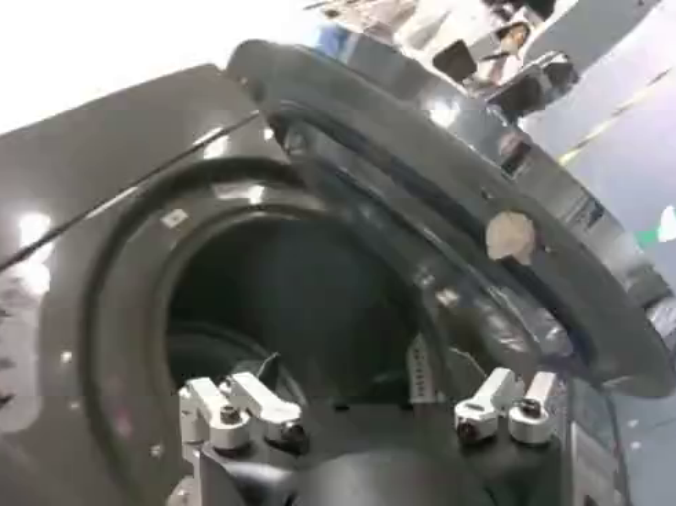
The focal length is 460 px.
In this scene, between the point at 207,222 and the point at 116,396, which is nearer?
the point at 116,396

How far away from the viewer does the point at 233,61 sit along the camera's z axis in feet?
2.79

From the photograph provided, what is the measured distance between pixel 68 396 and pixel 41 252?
0.15 m

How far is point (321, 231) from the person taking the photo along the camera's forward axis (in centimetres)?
66.7

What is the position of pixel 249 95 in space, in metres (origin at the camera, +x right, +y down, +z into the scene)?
(-0.150, -0.269, 0.776)

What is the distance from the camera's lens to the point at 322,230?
0.67 metres

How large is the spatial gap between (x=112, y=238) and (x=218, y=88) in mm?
358

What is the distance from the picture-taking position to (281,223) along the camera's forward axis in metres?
0.65

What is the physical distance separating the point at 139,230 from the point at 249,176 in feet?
0.62

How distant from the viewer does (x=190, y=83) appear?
0.72 meters

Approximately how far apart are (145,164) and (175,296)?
0.573 ft

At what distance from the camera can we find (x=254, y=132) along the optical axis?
0.72 metres

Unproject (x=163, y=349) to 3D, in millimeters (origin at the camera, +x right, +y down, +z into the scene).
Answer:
(-185, 103, 483)

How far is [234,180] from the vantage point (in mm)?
650

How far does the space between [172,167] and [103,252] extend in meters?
0.16

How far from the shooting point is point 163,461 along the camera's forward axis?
426 mm

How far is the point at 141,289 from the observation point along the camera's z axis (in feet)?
1.63

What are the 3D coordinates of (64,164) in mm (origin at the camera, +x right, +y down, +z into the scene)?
(-313, -101, 520)

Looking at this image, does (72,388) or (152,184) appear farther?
(152,184)

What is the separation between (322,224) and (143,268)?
258mm

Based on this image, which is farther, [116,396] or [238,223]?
[238,223]
